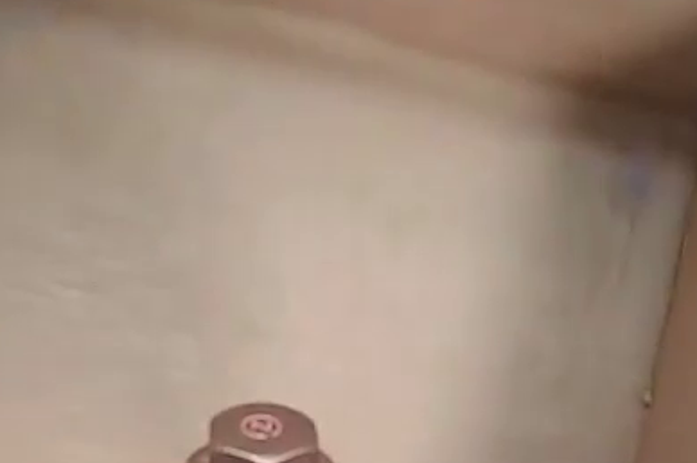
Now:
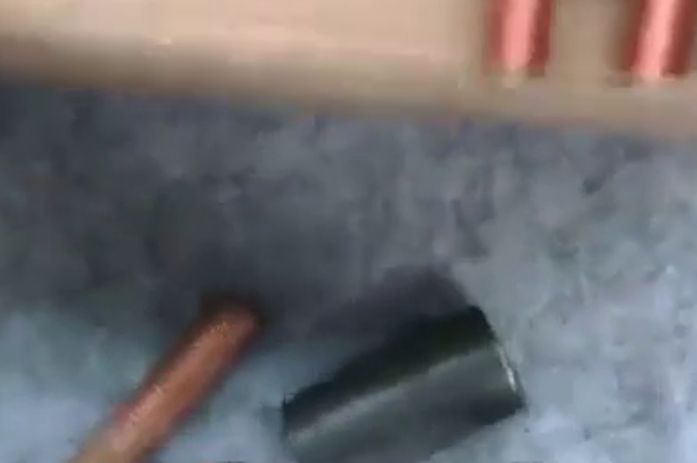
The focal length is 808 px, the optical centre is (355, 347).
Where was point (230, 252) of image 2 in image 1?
out of view
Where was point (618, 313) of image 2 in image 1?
out of view
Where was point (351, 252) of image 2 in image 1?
out of view
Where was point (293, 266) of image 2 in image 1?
out of view
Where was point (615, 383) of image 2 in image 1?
out of view
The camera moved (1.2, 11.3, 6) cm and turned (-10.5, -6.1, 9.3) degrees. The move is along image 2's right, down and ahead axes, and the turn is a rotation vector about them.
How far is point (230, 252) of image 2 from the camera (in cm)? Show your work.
In image 1: out of view, so can't triangulate
Depth ~ 13.5 cm
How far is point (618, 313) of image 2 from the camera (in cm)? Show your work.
In image 1: out of view, so can't triangulate
Depth ~ 12.8 cm
